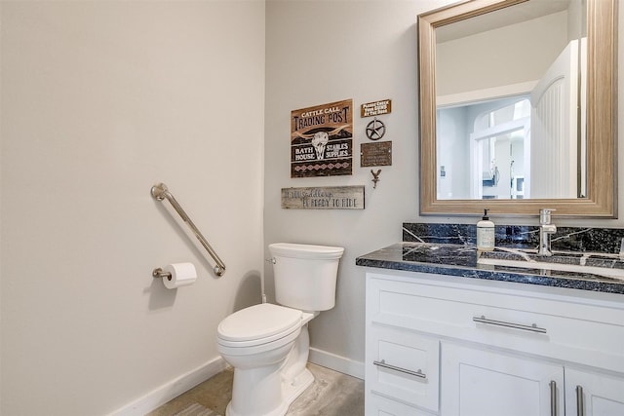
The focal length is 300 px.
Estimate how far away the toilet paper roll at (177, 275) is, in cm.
146.3
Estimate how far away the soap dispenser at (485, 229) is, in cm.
127.4
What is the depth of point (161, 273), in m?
1.476
